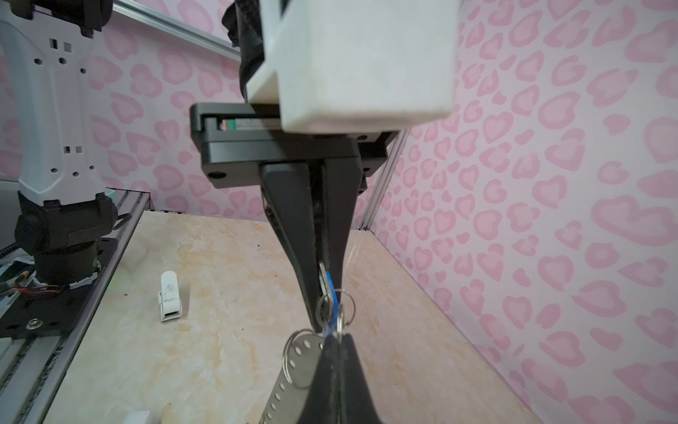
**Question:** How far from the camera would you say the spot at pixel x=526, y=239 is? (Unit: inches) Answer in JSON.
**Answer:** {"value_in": 20.7}

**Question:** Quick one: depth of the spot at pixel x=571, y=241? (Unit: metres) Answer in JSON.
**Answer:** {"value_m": 0.464}

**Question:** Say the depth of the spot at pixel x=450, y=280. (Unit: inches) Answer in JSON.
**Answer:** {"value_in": 26.2}

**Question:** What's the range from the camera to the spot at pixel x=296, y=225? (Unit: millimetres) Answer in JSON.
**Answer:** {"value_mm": 109}

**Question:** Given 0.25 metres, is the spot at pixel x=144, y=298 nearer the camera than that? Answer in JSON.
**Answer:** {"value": false}

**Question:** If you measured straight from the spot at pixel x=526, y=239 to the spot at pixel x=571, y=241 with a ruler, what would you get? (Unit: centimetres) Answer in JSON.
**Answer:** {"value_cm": 7.3}

